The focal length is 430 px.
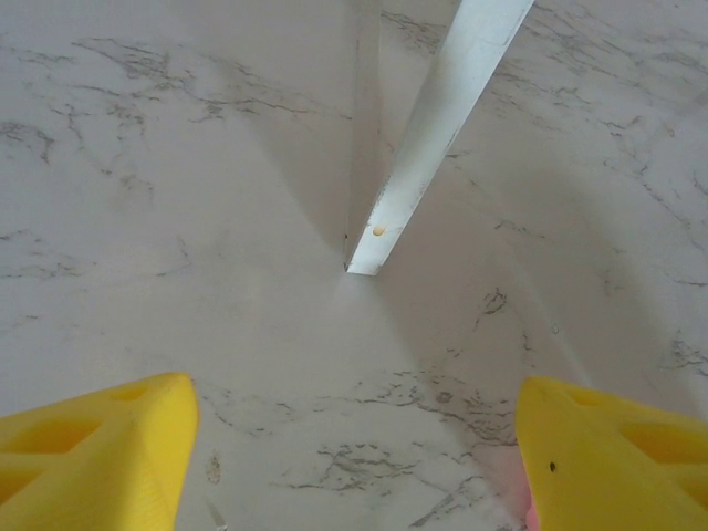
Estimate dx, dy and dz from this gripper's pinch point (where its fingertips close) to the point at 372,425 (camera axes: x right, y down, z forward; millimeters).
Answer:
(6, 24, 48)

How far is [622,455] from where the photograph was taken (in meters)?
0.06

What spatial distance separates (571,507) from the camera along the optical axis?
2.84 inches

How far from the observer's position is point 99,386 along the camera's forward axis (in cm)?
13.1

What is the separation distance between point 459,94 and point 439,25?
181mm

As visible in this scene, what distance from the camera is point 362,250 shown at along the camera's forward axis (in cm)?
14.3

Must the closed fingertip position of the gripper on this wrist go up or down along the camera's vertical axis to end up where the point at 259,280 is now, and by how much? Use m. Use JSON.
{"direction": "up", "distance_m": 0.024}

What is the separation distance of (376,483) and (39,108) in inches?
7.26

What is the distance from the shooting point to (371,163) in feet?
0.61

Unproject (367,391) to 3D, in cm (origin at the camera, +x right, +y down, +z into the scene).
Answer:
(0.5, 4.3, 14.8)

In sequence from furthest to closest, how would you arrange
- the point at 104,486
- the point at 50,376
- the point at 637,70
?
the point at 637,70 > the point at 50,376 > the point at 104,486

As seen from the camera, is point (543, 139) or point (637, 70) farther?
point (637, 70)

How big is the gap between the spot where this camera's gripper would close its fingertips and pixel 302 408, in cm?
5.2

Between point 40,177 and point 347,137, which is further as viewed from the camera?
point 347,137

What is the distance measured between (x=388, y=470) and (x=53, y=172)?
0.516 ft

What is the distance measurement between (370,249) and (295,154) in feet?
0.21

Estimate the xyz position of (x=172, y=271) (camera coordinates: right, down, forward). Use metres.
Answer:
(-0.063, 0.003, 0.150)

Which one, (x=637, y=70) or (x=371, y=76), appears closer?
(x=371, y=76)

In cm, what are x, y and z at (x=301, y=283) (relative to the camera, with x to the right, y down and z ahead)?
(-1.9, 0.7, 15.9)

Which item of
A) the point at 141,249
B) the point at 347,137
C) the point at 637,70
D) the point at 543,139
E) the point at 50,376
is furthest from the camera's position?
the point at 637,70

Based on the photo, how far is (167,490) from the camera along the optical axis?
0.08m

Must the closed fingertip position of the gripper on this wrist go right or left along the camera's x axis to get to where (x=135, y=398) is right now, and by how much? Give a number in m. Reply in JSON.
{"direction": "left", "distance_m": 0.041}

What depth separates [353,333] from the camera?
0.15 m

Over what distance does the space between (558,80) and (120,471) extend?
266 millimetres

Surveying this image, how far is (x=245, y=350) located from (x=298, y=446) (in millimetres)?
35

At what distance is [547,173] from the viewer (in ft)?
0.68

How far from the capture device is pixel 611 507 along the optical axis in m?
0.06
